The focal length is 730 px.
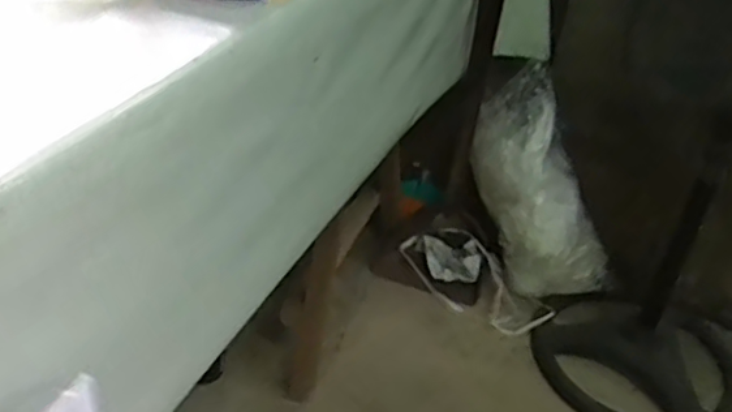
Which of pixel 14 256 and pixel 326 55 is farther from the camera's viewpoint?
pixel 326 55

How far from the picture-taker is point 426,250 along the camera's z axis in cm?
173.6

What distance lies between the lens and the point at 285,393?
140.7cm

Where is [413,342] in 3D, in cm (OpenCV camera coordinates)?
(9.6, 27.6, 147.7)

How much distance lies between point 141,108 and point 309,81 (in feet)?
0.965

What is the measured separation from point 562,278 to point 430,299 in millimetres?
293

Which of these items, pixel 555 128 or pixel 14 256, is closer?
pixel 14 256

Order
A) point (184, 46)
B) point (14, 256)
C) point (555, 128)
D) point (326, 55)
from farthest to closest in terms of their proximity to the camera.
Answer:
1. point (555, 128)
2. point (326, 55)
3. point (184, 46)
4. point (14, 256)

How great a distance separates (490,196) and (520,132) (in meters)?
0.158

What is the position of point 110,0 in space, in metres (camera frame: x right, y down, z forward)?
(-0.228, -0.183, 0.650)

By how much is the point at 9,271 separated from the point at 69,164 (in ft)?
0.244

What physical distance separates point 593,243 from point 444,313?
14.08 inches

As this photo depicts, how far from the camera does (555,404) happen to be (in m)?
1.427

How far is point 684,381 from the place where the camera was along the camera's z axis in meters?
1.407

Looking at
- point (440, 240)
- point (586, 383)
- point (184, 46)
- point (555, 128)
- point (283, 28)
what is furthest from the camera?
point (440, 240)

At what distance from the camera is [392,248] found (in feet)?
5.659

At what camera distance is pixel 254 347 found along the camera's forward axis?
139.6 centimetres

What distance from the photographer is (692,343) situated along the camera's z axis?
149.3 cm

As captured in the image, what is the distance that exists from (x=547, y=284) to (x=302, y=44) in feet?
3.537

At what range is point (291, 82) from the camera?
73.1 centimetres

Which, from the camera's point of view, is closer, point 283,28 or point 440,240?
point 283,28

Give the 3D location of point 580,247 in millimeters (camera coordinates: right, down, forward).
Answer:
(461, 88, 1570)

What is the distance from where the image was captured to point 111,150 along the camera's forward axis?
0.492 m
